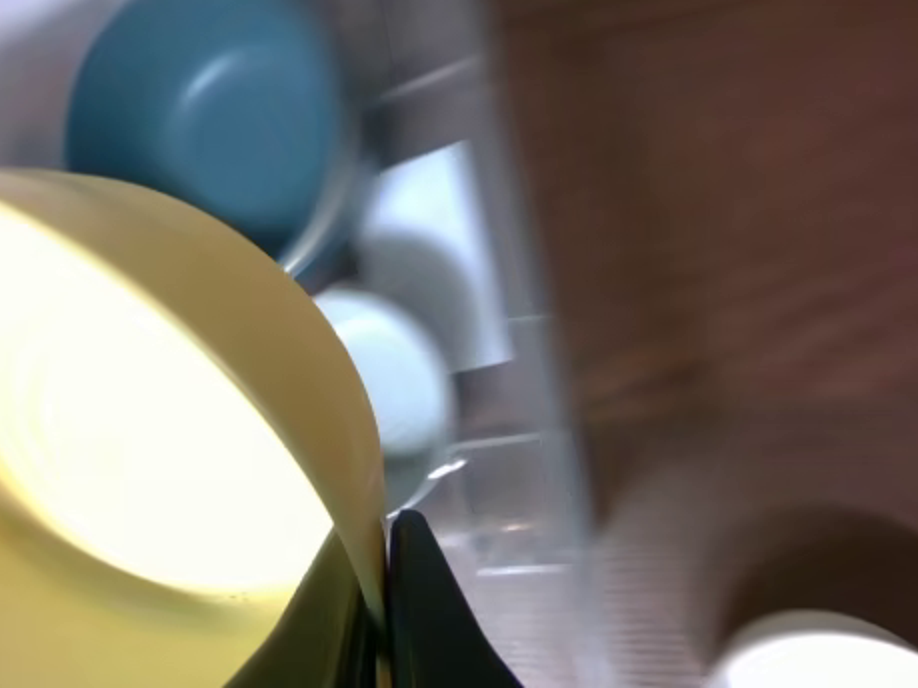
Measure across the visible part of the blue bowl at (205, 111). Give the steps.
True size ≈ 14.2 cm
Edges: (94, 42), (340, 147)
Size in the image = √((340 - 94)² + (147 - 42)²) = 267 px
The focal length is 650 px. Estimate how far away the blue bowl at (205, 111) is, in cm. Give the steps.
Depth = focal length · true size / size in the image = 650 · 14.2 / 267 = 34.6 cm
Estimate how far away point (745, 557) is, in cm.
31.4
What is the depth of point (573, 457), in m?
0.346
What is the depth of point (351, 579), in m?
0.076
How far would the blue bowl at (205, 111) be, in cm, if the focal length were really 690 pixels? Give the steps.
Depth = focal length · true size / size in the image = 690 · 14.2 / 267 = 36.7 cm
